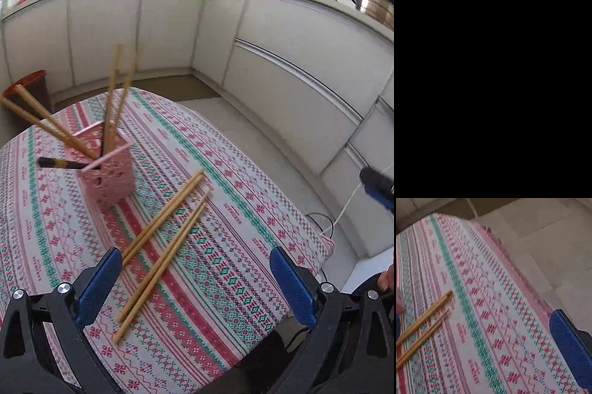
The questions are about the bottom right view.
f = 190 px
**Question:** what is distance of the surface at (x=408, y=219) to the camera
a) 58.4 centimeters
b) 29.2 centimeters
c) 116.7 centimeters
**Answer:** c

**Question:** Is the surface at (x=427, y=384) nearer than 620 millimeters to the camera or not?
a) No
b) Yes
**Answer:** b

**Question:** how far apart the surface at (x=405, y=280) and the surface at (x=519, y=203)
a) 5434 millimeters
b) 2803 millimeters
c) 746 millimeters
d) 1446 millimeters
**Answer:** c

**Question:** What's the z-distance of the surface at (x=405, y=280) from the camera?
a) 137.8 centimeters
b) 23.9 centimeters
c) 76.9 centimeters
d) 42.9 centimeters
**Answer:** d

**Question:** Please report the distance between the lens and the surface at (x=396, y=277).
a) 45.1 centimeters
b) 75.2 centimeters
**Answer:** a

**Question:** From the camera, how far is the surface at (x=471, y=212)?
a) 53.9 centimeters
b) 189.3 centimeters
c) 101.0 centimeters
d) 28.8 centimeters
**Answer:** c

